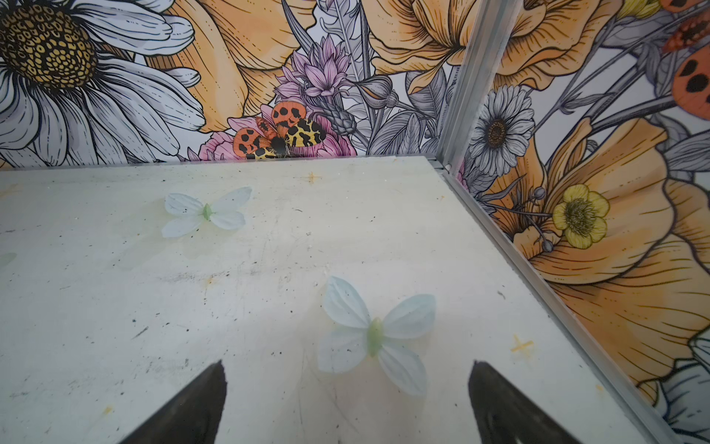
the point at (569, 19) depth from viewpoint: 0.271 metres
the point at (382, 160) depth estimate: 0.416 metres
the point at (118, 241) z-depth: 0.262 metres
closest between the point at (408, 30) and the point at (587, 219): the point at (587, 219)
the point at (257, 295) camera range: 0.227 metres
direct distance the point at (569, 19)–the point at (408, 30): 0.183 metres
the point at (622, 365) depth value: 0.246 metres
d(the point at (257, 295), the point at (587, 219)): 0.351 metres
